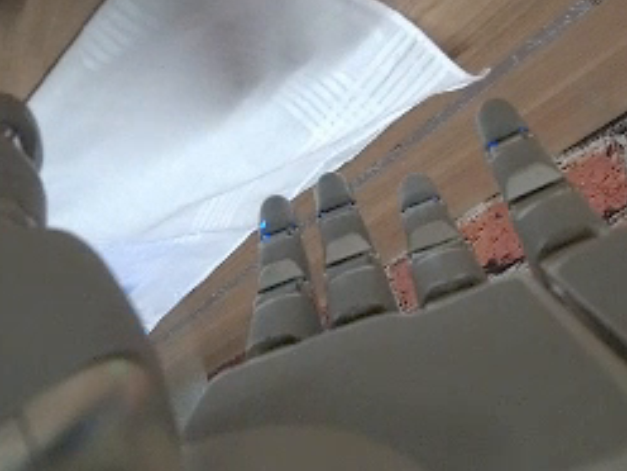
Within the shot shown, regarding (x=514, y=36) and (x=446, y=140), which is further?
(x=446, y=140)

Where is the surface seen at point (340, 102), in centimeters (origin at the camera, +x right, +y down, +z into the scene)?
(1.2, -6.2, 27.9)

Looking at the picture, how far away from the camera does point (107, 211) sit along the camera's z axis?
297 millimetres

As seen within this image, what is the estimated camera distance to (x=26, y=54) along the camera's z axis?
17.6cm

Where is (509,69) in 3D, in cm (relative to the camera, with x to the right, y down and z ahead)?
(11.9, -9.5, 34.6)

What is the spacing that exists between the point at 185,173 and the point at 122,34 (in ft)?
0.380

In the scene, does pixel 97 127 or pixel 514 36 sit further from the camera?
pixel 514 36

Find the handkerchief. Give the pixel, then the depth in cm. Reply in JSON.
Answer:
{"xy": [211, 87], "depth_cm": 23.2}

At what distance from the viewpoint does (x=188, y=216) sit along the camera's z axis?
346mm

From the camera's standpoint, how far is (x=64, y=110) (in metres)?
0.206

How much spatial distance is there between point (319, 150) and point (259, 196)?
0.177ft

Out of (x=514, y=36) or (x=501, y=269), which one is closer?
(x=514, y=36)

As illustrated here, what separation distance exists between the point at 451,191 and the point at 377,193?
0.374 ft

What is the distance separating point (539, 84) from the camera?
1.283 feet

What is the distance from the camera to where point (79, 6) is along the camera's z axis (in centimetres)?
16.7

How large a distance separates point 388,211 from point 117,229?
0.272 m

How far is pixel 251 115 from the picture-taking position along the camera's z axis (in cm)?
26.3

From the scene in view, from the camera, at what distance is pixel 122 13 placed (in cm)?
17.5
